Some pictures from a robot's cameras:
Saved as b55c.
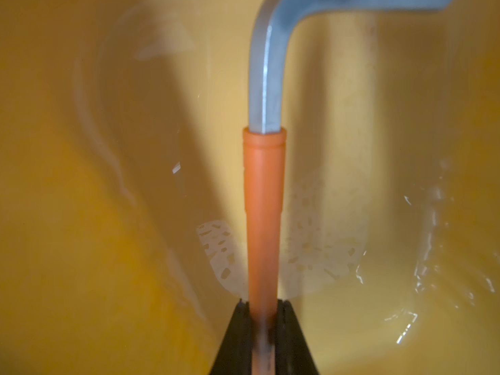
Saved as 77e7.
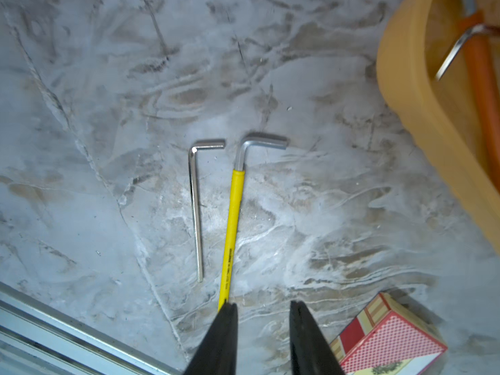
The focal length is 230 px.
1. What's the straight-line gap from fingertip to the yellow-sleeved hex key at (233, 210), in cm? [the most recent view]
Looks like 9.4 cm.
